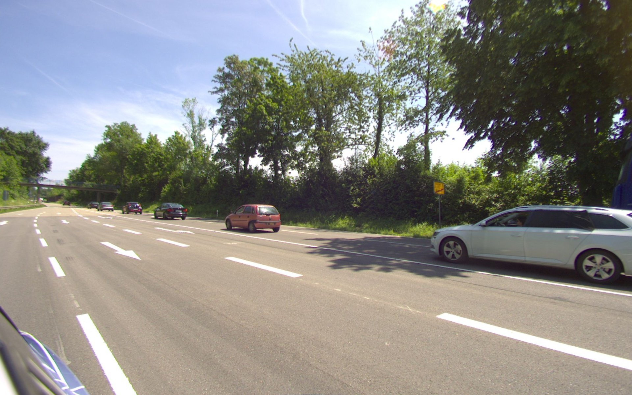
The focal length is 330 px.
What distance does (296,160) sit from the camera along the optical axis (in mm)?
32908

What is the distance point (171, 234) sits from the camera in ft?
50.9

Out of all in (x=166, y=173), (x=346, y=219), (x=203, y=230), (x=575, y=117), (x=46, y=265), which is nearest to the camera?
(x=46, y=265)

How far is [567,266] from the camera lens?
6.60 metres

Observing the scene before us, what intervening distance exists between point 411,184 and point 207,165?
3158 centimetres

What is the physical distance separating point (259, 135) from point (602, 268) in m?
30.7

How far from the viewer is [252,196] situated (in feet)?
127

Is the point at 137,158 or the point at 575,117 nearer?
the point at 575,117

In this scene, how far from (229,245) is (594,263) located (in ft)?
32.1

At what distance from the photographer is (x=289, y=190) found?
33.6 metres

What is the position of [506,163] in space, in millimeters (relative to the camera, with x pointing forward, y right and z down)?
(17741, 10533, -1710)

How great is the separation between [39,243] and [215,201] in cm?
3189

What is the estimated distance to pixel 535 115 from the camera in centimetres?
1469

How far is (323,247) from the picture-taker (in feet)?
37.2

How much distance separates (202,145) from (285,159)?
60.2 ft

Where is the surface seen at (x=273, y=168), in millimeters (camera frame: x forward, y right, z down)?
(34565, -3941, -2883)

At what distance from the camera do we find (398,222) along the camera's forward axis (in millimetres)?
22873

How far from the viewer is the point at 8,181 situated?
2931 inches

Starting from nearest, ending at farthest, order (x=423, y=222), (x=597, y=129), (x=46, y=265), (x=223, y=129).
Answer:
(x=46, y=265), (x=597, y=129), (x=423, y=222), (x=223, y=129)

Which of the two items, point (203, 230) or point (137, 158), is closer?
point (203, 230)

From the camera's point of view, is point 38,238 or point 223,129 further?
point 223,129

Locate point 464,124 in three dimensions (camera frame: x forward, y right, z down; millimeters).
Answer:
(15042, 7043, -3217)

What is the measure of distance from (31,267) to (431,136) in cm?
1973
